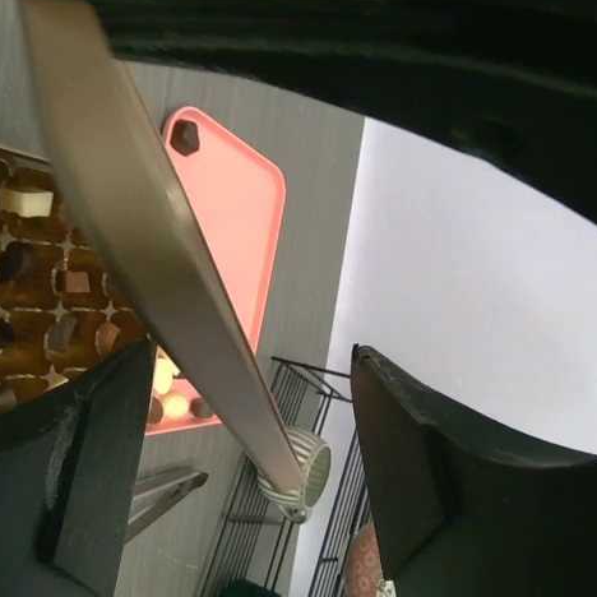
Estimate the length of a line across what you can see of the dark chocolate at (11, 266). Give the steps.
True size ≈ 3.2 cm
Opposite edges: (0, 283), (28, 244)
Size in pixels = √((28 - 0)² + (283 - 244)²) = 48 px
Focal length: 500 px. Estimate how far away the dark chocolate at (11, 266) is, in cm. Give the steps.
Depth = focal length × true size / size in pixels = 500 × 3.2 / 48 = 33.3 cm
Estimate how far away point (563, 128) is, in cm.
6.0
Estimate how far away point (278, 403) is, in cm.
71.3
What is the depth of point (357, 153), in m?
0.837
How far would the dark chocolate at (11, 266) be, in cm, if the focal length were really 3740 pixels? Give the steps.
Depth = focal length × true size / size in pixels = 3740 × 3.2 / 48 = 249.3 cm
